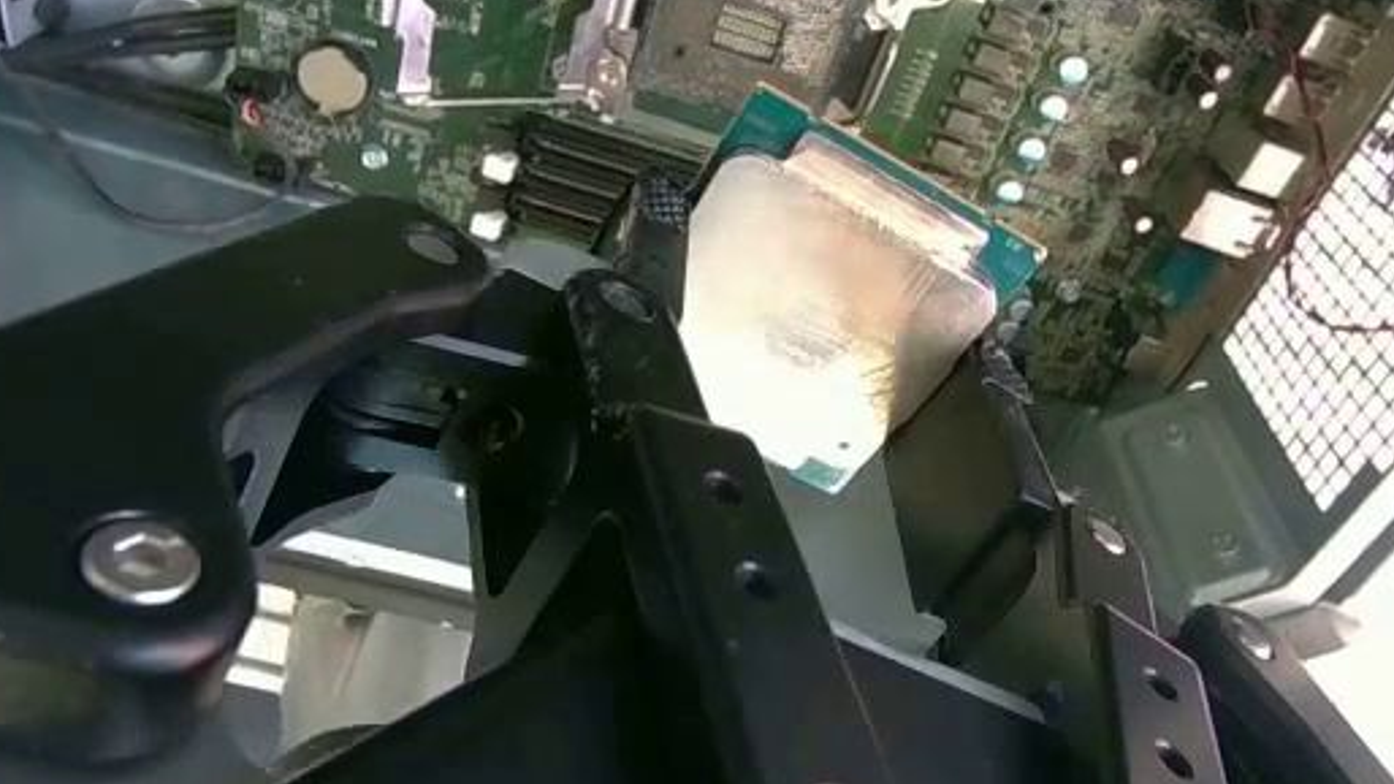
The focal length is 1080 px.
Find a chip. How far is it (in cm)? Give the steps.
Location: (825, 307)
Opposite edges: (688, 218), (942, 380)
Apparent span = sqrt((942 - 688)^2 + (380 - 218)^2) = 301 px
Real span: about 4.1 cm
Depth = focal length * real span / apparent span = 1080 * 4.1 / 301 = 14.7 cm
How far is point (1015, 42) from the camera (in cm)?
30.9
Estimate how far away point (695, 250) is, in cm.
13.8
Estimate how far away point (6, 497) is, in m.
0.061
